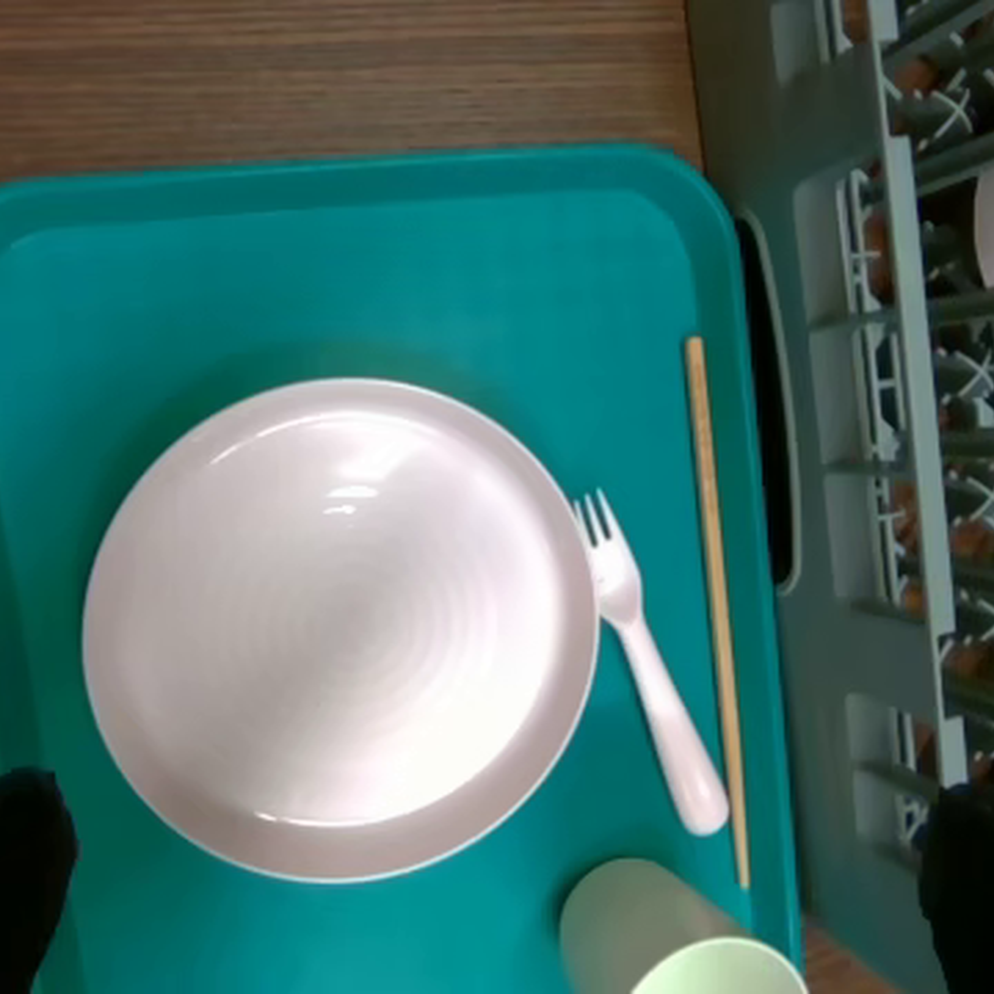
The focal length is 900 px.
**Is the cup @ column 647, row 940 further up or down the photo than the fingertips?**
Down.

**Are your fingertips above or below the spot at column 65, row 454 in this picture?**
Below.

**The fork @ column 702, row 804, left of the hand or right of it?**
Right.

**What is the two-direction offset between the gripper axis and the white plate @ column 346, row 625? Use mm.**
Left: 58 millimetres / down: 122 millimetres.

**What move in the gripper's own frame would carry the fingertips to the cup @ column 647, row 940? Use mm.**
Right: 52 millimetres / down: 201 millimetres / forward: 140 millimetres.

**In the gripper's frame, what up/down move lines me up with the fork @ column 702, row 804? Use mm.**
Down: 210 millimetres.

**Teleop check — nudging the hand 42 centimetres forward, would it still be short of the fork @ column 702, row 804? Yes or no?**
No.

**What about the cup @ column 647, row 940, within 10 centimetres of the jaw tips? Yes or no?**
No.

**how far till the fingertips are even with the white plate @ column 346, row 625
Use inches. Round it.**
Approximately 9 inches.

